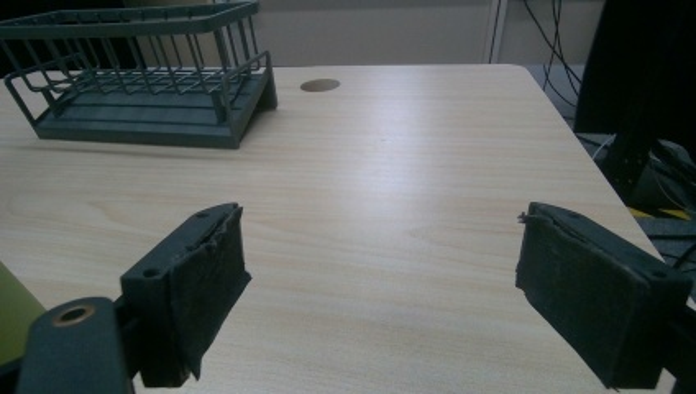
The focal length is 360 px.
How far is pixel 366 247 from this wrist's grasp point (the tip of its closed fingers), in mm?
93

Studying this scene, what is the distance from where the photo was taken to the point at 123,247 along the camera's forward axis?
0.708 feet

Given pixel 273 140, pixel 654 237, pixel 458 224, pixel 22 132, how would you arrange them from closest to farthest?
1. pixel 458 224
2. pixel 273 140
3. pixel 22 132
4. pixel 654 237

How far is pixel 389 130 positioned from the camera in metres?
0.33

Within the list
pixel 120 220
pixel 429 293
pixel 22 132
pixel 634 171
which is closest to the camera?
pixel 429 293

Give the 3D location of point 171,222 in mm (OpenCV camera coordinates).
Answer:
(-115, 17, 233)

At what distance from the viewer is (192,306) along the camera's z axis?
71 millimetres

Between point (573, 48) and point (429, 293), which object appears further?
point (573, 48)

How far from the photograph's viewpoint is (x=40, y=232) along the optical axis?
0.23 meters

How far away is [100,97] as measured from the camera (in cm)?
36.4

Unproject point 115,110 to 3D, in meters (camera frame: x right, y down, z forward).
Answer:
(-0.229, -0.085, 0.350)

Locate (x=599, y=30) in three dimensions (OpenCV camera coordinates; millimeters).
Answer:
(797, -526, 1118)

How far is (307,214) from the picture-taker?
231 millimetres

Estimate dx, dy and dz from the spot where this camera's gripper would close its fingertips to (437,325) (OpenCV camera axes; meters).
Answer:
(0.031, 0.051, 0.046)

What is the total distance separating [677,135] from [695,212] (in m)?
0.26

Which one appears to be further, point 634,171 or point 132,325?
point 634,171

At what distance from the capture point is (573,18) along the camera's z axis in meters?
1.34

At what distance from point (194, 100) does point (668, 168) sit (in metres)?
1.50

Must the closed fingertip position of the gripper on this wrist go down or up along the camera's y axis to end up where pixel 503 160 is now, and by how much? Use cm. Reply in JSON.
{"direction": "up", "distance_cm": 3.4}

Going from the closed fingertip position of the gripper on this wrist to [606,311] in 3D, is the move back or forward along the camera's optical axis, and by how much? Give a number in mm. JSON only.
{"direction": "back", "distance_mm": 45}

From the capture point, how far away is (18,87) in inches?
20.38

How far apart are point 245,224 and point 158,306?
0.17 m

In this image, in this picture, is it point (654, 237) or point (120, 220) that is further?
point (654, 237)

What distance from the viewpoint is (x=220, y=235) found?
0.08 metres

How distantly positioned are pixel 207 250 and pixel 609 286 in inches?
3.16

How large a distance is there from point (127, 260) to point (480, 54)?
1605mm

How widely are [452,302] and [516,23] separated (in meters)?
1.56
